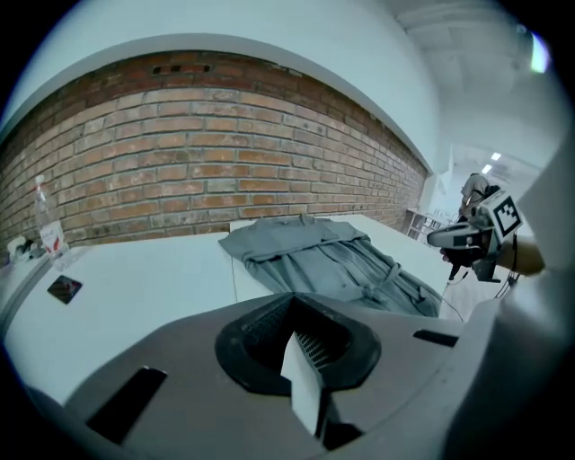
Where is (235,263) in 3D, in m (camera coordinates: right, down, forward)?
(-0.137, 0.088, 0.318)

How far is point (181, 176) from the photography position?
1.304 ft

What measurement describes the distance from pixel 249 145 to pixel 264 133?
83 mm

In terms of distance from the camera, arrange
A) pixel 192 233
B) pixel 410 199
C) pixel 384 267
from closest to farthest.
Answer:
1. pixel 384 267
2. pixel 192 233
3. pixel 410 199

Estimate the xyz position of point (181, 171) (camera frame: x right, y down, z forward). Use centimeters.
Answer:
(-39.5, -20.8, 39.2)

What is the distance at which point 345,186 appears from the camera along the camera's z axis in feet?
2.633

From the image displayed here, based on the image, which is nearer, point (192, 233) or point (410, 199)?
point (192, 233)

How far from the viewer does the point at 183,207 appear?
0.440 m

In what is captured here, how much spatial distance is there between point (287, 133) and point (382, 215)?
46.61 inches

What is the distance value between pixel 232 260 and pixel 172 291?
15.4 cm

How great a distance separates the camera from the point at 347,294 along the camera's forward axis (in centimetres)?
23.2

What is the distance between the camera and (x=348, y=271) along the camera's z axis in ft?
0.949

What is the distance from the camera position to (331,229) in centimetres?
50.9

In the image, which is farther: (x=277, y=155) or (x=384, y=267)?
(x=277, y=155)

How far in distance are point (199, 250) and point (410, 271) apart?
633 mm

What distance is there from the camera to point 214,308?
20.2 centimetres

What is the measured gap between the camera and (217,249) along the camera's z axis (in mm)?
367

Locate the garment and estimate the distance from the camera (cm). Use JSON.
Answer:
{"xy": [324, 257], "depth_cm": 32.8}
